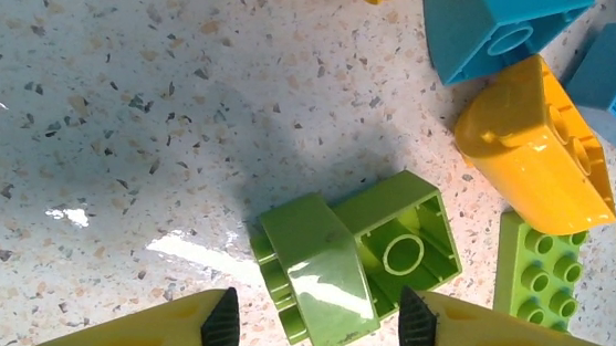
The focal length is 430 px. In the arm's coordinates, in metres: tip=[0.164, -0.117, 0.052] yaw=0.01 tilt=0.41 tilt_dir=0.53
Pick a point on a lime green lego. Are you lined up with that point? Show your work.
Lime green lego: at (353, 264)
Going straight down, the gripper lands at: (301, 281)
Error right in the image ~ 0.014 m
Error up in the image ~ 0.003 m
Image right, in the arm's axes = (cos(yaw), sin(yaw)) = (cos(0.01), sin(0.01)) = (1.000, 0.010)
Image up, in the arm's axes = (-sin(yaw), cos(yaw)) = (-0.010, 1.000)
Move = error right * image right + error up * image up = 0.014 * (1.000, 0.010) + 0.003 * (-0.010, 1.000) = (0.014, 0.003) m
New position = tip + move = (0.164, -0.117) + (0.014, 0.003) = (0.178, -0.114) m
Length of the move = sqrt(0.014**2 + 0.003**2) = 0.014 m
Lined up (within 0.02 m)? 0.014 < 0.02, so yes
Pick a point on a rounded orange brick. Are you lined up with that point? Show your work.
Rounded orange brick: at (534, 150)
Going straight down, the gripper lands at: (301, 281)
Error right in the image ~ 0.067 m
Error up in the image ~ 0.027 m
Image right, in the arm's axes = (cos(yaw), sin(yaw)) = (cos(0.01), sin(0.01)) = (1.000, 0.010)
Image up, in the arm's axes = (-sin(yaw), cos(yaw)) = (-0.010, 1.000)
Move = error right * image right + error up * image up = 0.067 * (1.000, 0.010) + 0.027 * (-0.010, 1.000) = (0.067, 0.028) m
New position = tip + move = (0.164, -0.117) + (0.067, 0.028) = (0.231, -0.089) m
Length of the move = sqrt(0.067**2 + 0.028**2) = 0.073 m
Lined up (within 0.02 m)? 0.073 >= 0.02, so no
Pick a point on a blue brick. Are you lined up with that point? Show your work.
Blue brick: at (509, 0)
Going straight down, the gripper lands at: (301, 281)
Error right in the image ~ 0.057 m
Error up in the image ~ 0.066 m
Image right, in the arm's axes = (cos(yaw), sin(yaw)) = (cos(0.01), sin(0.01)) = (1.000, 0.010)
Image up, in the arm's axes = (-sin(yaw), cos(yaw)) = (-0.010, 1.000)
Move = error right * image right + error up * image up = 0.057 * (1.000, 0.010) + 0.066 * (-0.010, 1.000) = (0.056, 0.067) m
New position = tip + move = (0.164, -0.117) + (0.056, 0.067) = (0.220, -0.050) m
Length of the move = sqrt(0.056**2 + 0.067**2) = 0.087 m
Lined up (within 0.02 m)? 0.087 >= 0.02, so no
